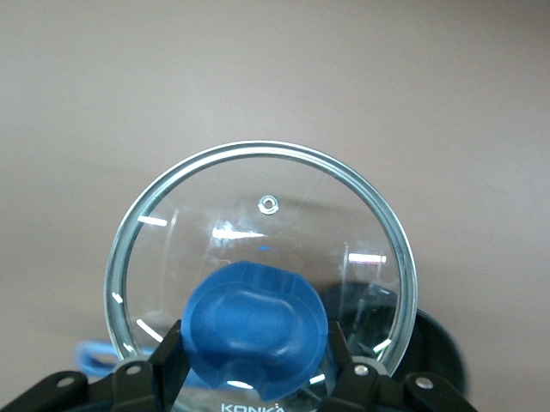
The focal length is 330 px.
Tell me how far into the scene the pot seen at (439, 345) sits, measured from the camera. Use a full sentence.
The camera sees the pot seen at (439, 345) at a depth of 0.334 m.

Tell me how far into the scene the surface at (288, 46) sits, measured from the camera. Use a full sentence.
The camera sees the surface at (288, 46) at a depth of 0.360 m.

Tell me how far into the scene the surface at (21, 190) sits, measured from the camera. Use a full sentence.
The camera sees the surface at (21, 190) at a depth of 0.369 m.

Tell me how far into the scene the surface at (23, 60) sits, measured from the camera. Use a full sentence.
The camera sees the surface at (23, 60) at a depth of 0.359 m.

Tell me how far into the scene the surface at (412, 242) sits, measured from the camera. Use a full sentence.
The camera sees the surface at (412, 242) at a depth of 0.374 m.

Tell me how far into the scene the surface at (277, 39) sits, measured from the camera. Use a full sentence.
The camera sees the surface at (277, 39) at a depth of 0.359 m.

